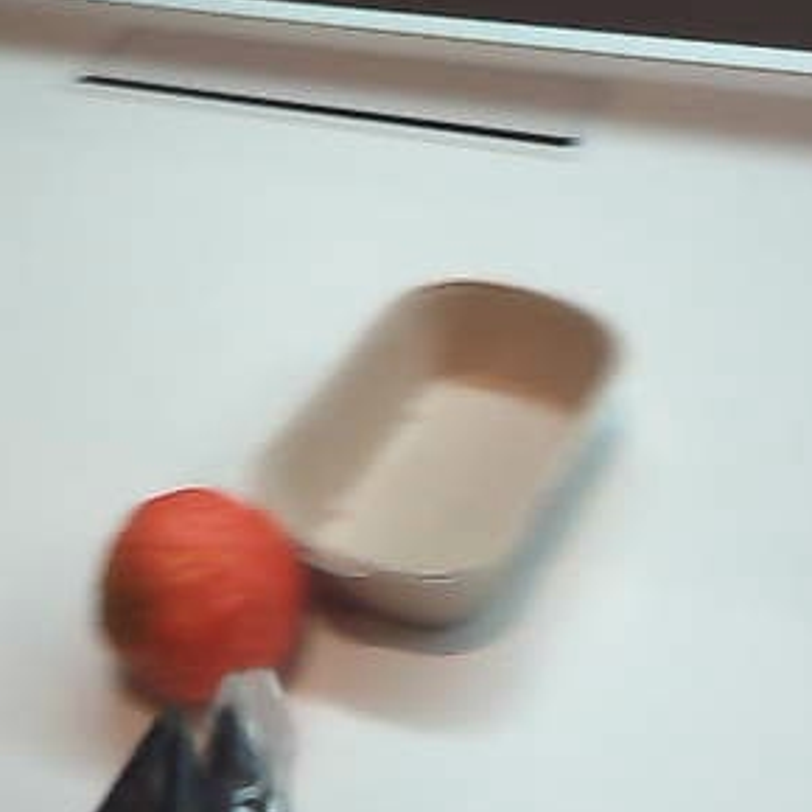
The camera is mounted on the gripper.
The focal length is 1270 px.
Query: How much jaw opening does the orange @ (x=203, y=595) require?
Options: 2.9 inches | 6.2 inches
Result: 2.9 inches
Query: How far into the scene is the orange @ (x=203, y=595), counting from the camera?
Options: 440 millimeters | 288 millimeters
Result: 440 millimeters
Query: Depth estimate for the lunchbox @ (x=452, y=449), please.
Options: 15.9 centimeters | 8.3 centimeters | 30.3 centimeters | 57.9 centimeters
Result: 57.9 centimeters
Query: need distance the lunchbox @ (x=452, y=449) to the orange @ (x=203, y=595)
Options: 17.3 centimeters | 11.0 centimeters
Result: 17.3 centimeters
